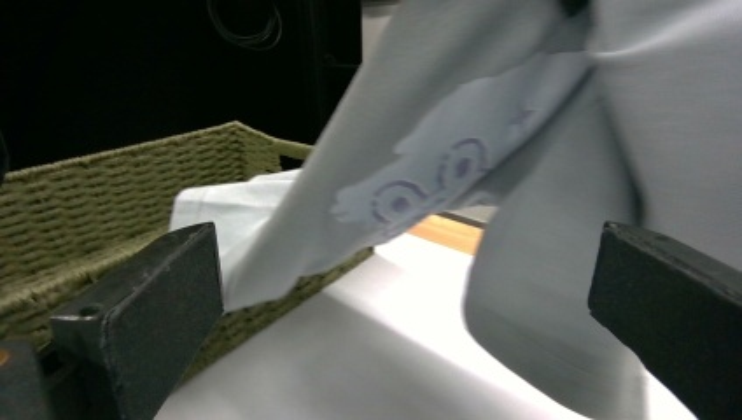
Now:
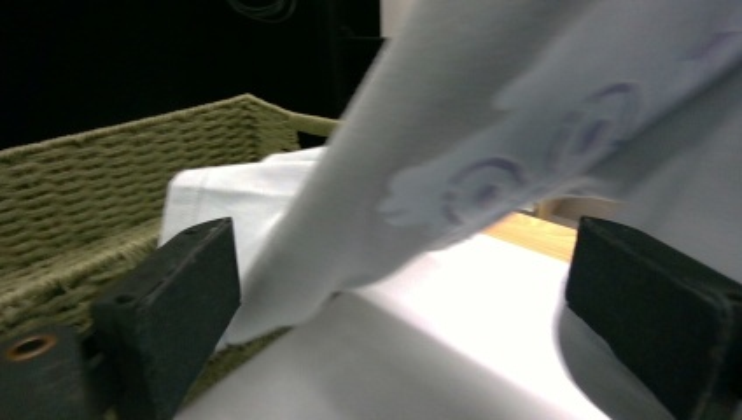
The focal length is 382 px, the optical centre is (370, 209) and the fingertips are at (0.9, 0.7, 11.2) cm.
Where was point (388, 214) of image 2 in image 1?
[337, 215]
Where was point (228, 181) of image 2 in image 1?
[222, 196]
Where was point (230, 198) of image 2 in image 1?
[223, 209]
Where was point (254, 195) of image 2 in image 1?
[243, 206]
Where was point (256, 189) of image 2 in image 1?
[244, 202]
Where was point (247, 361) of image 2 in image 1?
[235, 349]
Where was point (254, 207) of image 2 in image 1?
[242, 215]
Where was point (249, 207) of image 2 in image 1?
[238, 215]
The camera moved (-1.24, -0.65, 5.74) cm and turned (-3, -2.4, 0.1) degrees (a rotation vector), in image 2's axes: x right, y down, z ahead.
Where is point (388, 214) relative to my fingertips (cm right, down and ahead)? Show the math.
In image 1: (337, 215)
Lens distortion: small
Without the rotation = (337, 215) rotated by (3, 2.4, -0.1) degrees = (353, 195)
Shift in x = 353 - 388 = -35 px
Pixels from centre = 353 - 370 = -17 px
Depth = (focal length × move right - pixels from centre × move ahead) / shift = (382 × (-1.24) - (-17) × 5.74) / (-35) = (-473.68 - (-97.58)) / (-35) = -376.1 / (-35) = 10.7 cm
Right of the camera = (x - centre x) × depth / focal length = (388 - 370) × 10.7 / 382 = 0.5 cm
Down from the camera = (y - centre y) × depth / focal length = (214 - 209) × 10.7 / 382 = 0.1 cm
From the fingertips = (right, down, depth) - fingertips = (0.5, 0.1, 10.7) - (0.9, 0.7, 11.2) = (-0.4, -0.6, -0.5) cm
Would closing now pinch that exact spot? yes
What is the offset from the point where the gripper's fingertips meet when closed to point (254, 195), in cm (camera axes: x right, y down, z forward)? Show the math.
In image 1: (243, 206)
Lens distortion: small
Without the rotation = (243, 206) rotated by (3, 2.4, -0.1) degrees = (260, 186)
Shift in y = 186 - 195 = -9 px, too small to triangulate
Depth by eye ≈ 20.5 cm
Right of the camera = (x - centre x) × depth / focal length = (254 - 370) × 20.5 / 382 = -6.2 cm
Down from the camera = (y - centre y) × depth / focal length = (195 - 209) × 20.5 / 382 = -0.8 cm
From the fingertips = (right, down, depth) - fingertips = (-6.2, -0.8, 20.5) - (0.9, 0.7, 11.2) = (-7.1, -1.5, 9.3) cm
Would closing now pinch that exact spot? no
